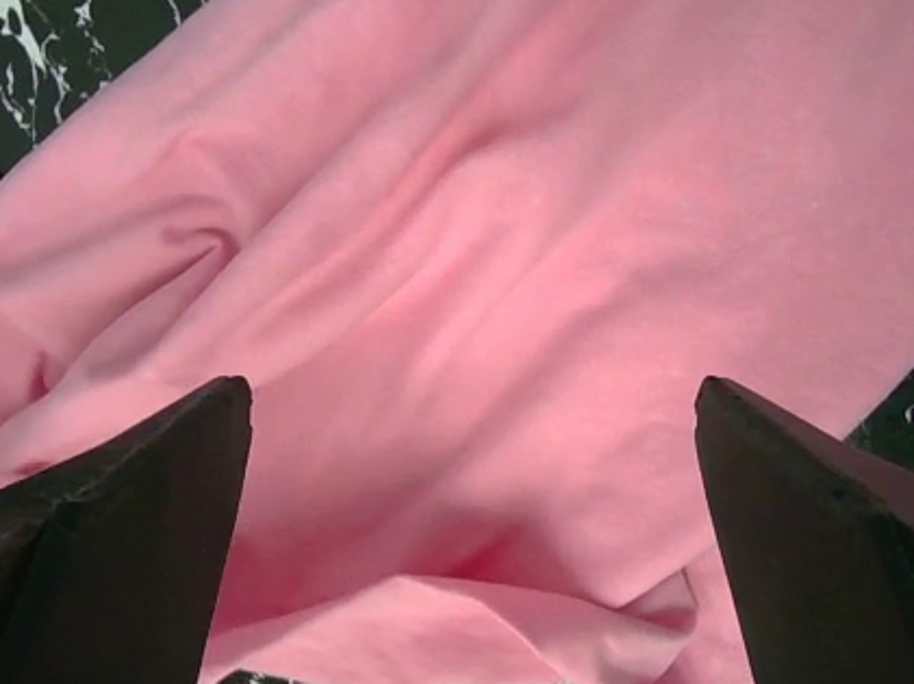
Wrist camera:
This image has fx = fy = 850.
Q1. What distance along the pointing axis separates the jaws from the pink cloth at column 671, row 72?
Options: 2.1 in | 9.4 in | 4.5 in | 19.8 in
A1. 4.5 in

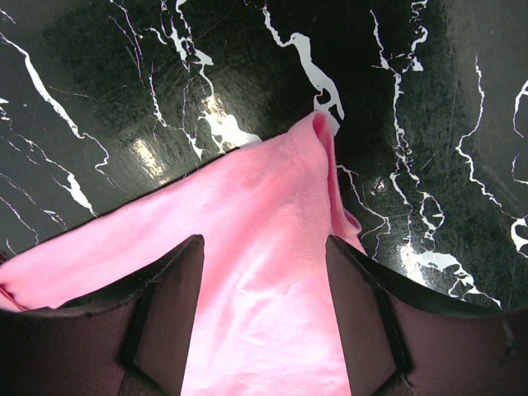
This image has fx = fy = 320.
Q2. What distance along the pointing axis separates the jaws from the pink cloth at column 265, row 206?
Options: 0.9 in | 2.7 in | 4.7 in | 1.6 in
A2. 1.6 in

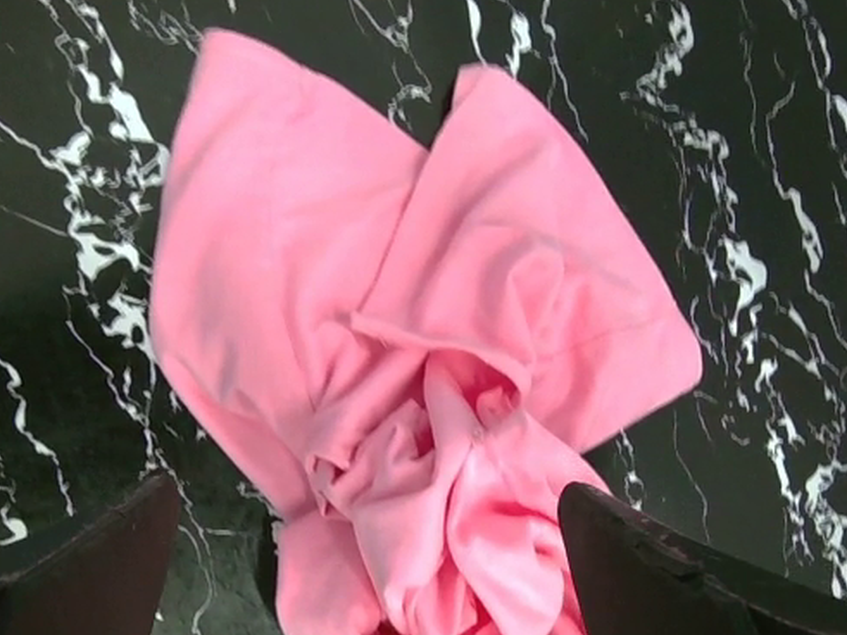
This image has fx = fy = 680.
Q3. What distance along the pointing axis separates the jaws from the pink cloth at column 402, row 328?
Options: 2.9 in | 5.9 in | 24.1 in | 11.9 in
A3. 5.9 in

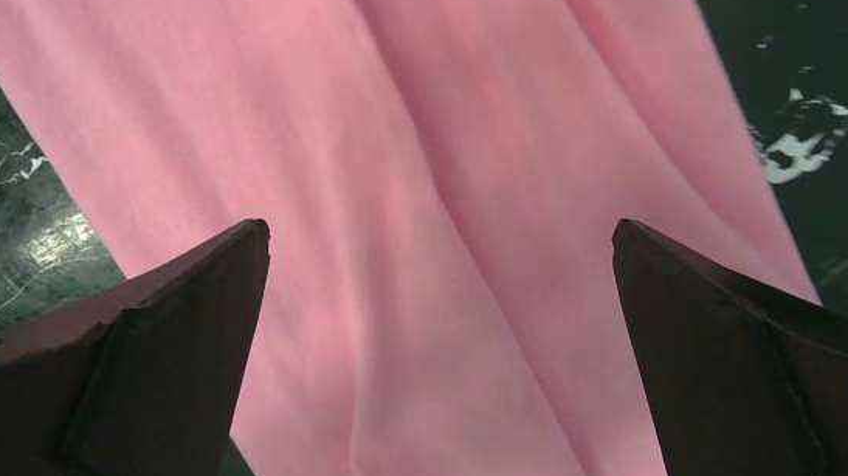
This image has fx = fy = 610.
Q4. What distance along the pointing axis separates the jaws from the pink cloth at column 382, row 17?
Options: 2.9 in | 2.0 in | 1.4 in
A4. 2.9 in

